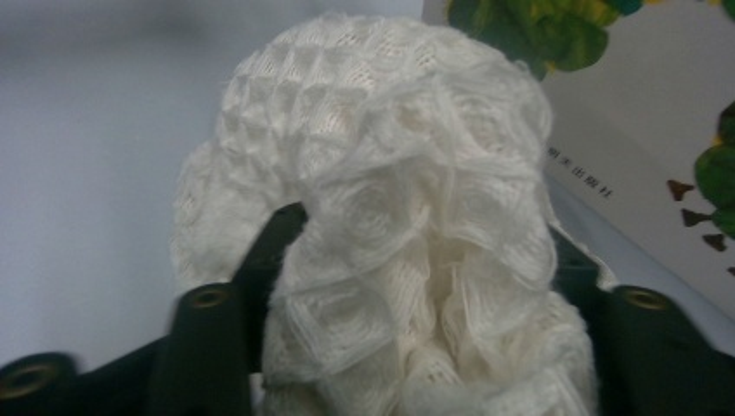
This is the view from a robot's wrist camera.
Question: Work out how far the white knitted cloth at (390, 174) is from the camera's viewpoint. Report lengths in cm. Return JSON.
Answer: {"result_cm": 6.6}

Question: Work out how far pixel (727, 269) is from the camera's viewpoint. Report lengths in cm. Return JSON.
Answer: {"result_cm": 10.9}

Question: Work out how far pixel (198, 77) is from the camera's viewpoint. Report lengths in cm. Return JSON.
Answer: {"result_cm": 17.0}

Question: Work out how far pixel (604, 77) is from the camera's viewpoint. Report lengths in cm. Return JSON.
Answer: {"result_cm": 10.4}

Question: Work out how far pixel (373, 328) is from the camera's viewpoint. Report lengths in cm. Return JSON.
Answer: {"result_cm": 6.6}

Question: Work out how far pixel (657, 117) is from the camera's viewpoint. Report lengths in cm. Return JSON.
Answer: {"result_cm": 10.0}

